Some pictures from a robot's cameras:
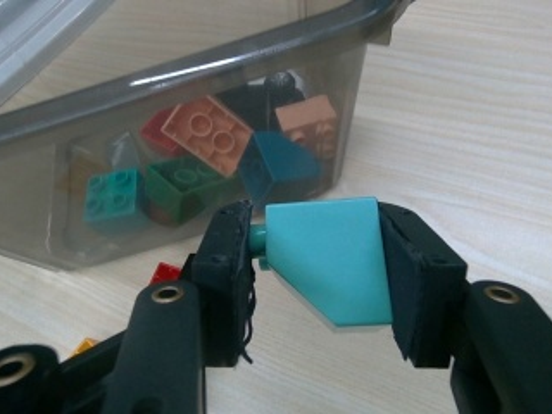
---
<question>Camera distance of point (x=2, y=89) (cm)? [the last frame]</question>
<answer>31.9 cm</answer>
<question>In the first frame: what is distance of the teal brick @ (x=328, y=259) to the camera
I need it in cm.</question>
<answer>9.4 cm</answer>
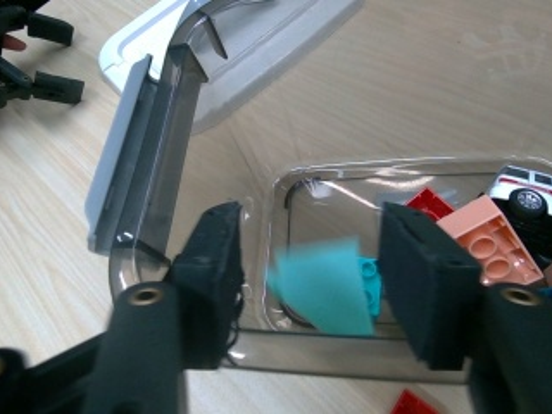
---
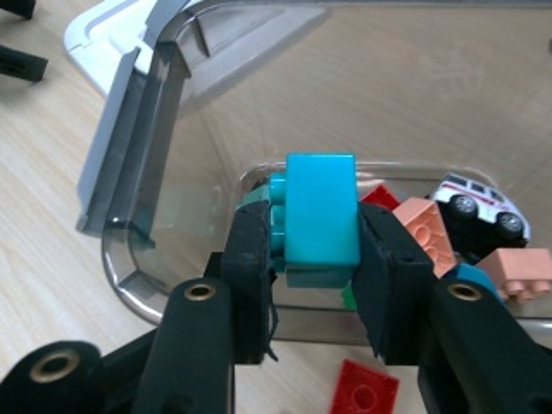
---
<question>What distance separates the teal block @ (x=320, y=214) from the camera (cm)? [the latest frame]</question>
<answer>9.9 cm</answer>
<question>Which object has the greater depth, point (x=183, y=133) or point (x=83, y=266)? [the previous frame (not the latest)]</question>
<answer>point (x=83, y=266)</answer>
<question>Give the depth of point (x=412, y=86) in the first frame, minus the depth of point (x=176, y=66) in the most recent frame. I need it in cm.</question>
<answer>7.4 cm</answer>
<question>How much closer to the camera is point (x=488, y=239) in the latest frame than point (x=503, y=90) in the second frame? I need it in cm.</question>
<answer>5.5 cm</answer>
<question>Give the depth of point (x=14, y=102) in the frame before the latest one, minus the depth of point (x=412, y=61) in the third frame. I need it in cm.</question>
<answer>16.8 cm</answer>
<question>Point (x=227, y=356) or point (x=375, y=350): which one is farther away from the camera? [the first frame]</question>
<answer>point (x=375, y=350)</answer>
